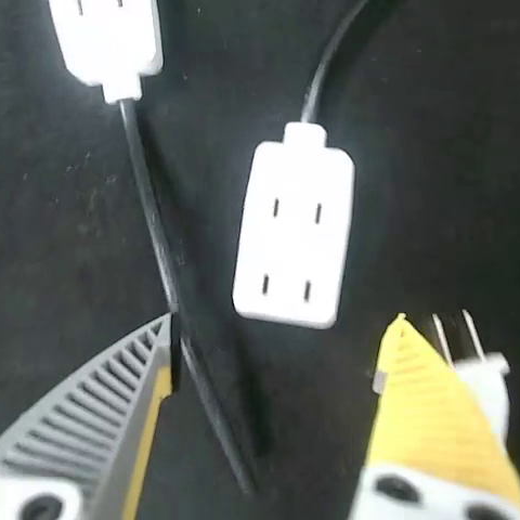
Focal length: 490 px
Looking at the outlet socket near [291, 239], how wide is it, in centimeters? 2.8 centimeters
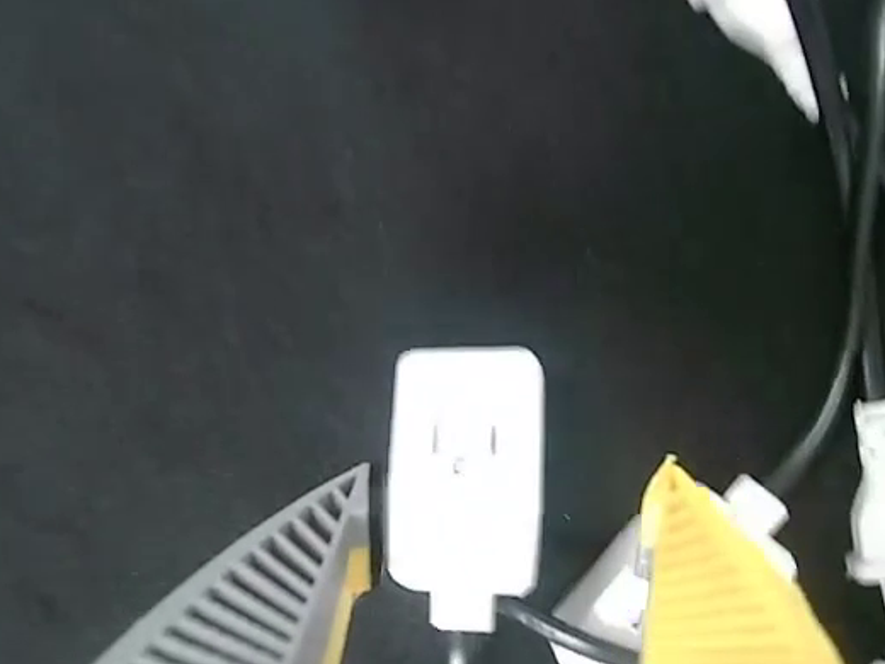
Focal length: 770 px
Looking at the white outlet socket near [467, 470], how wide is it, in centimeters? 2.4 centimeters
